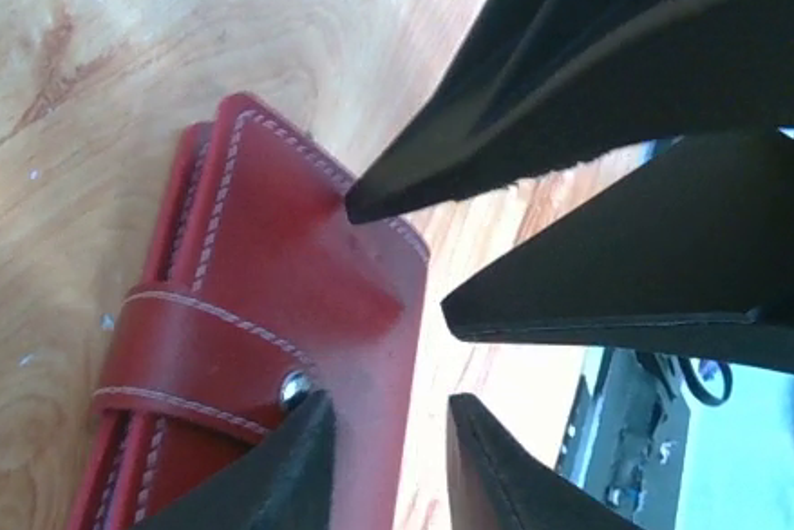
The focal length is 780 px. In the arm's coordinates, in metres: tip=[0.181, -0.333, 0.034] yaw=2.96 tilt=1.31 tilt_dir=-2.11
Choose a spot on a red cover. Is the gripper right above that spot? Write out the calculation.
Red cover: at (275, 293)
Spot straight below the gripper: (348, 406)
Offset right in the image ≈ -0.022 m
Offset up in the image ≈ 0.017 m
Image right, in the arm's axes = (cos(yaw), sin(yaw)) = (cos(2.96), sin(2.96)) = (-0.984, 0.181)
Image up, in the arm's axes = (-sin(yaw), cos(yaw)) = (-0.181, -0.984)
Move = offset right × image right + offset up × image up = -0.022 × (-0.984, 0.181) + 0.017 × (-0.181, -0.984) = (0.019, -0.021) m
Target = tip + move = (0.181, -0.333) + (0.019, -0.021) = (0.200, -0.354) m
Distance to move = √(0.019² + (-0.021)²) = 0.028 m
Lined up (within 0.02 m)? 0.028 ≥ 0.02, so no
